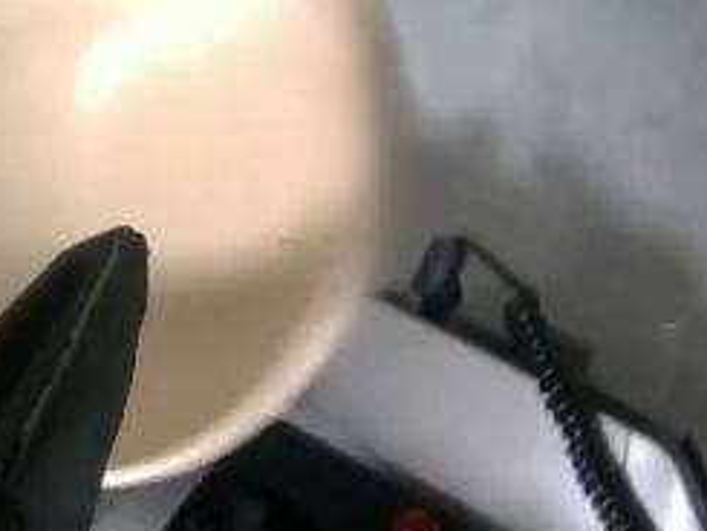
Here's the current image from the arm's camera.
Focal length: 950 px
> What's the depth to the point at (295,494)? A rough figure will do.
approximately 61 centimeters
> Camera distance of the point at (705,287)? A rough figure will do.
approximately 71 centimeters
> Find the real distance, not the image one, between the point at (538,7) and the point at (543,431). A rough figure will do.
approximately 39 centimeters
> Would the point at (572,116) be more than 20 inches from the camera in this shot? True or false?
true
